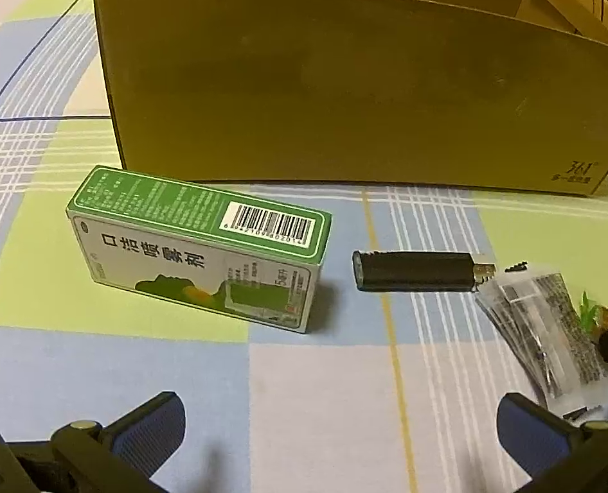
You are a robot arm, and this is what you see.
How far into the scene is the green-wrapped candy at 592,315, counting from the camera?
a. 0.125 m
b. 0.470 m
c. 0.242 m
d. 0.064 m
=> c
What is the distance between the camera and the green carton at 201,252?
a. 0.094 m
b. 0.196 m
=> b
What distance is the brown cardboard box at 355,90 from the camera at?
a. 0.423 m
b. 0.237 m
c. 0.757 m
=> b
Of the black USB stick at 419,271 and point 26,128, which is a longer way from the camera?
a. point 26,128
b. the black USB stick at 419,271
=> a
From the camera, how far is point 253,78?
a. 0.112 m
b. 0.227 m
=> b
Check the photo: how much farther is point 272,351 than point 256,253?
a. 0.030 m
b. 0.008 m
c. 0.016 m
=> a
